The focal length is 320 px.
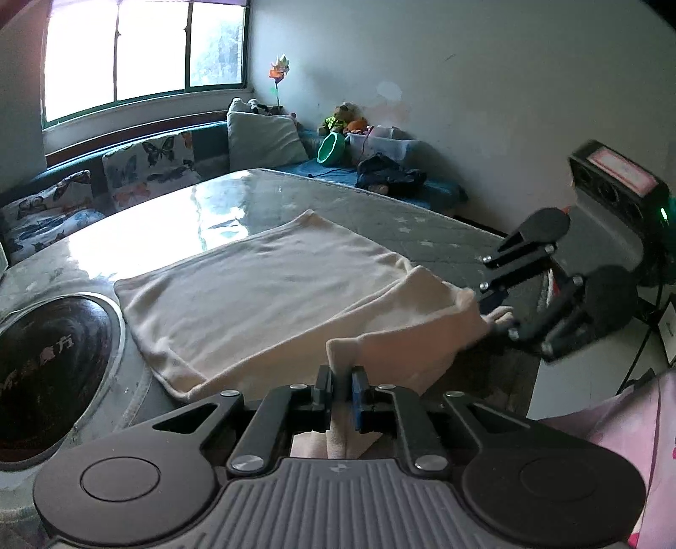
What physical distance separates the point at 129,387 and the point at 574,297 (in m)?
0.326

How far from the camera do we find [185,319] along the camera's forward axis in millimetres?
252

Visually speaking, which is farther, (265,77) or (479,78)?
(265,77)

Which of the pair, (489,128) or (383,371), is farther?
(489,128)

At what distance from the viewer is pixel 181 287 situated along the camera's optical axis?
11.57 inches

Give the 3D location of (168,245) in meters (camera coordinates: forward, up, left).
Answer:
(0.376, 0.070, 0.232)

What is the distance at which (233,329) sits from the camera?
9.75 inches

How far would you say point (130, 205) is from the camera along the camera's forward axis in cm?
140.1

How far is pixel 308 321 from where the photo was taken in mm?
262

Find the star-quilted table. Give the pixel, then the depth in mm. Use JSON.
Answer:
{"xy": [422, 224], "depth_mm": 462}

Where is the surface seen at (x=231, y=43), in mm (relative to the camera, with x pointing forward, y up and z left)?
(2225, 2532, 1083)

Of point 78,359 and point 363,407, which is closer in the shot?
point 363,407

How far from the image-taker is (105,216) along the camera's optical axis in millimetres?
1347

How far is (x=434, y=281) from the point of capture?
10.63 inches

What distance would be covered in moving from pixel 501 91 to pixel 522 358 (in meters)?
1.962

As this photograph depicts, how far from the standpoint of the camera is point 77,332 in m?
0.231

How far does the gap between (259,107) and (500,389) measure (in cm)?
253.9

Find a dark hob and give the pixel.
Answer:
(47, 368)

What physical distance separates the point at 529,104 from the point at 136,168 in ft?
7.715
